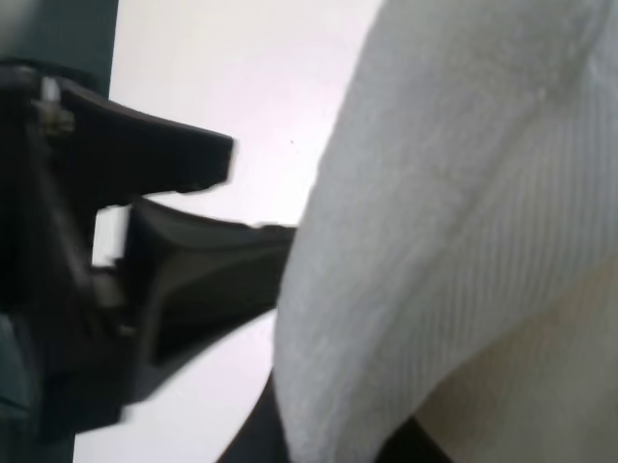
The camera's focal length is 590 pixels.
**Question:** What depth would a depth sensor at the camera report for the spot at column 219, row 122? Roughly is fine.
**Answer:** 0.40 meters

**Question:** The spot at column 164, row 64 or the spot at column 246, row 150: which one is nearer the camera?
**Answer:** the spot at column 246, row 150

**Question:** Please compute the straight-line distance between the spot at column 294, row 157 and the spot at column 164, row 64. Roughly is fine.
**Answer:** 0.20 meters

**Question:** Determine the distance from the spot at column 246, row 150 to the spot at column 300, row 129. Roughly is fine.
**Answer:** 0.06 meters

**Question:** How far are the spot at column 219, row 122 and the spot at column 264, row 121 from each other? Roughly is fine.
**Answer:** 0.06 meters

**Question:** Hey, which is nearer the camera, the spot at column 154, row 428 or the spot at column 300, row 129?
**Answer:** the spot at column 300, row 129

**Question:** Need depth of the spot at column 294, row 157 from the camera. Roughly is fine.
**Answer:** 0.33 meters

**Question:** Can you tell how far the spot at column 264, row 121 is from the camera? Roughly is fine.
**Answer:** 0.36 meters

